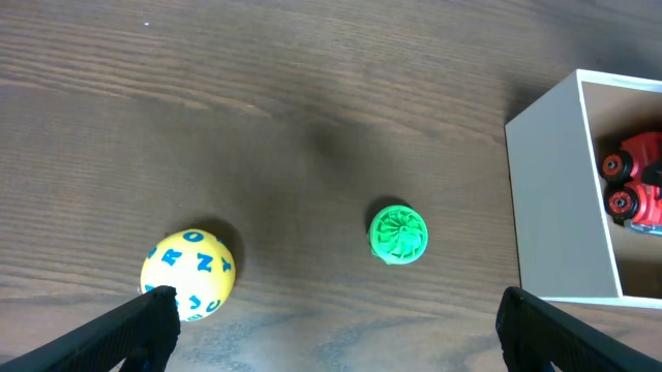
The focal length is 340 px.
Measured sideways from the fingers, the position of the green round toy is 5.7 cm right.
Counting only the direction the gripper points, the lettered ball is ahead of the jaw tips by 11.4 cm.
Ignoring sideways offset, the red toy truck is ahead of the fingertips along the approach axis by 24.5 cm.
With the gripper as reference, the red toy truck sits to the right.
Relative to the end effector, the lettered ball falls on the left.
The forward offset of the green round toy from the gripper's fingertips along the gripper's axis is 17.6 cm.
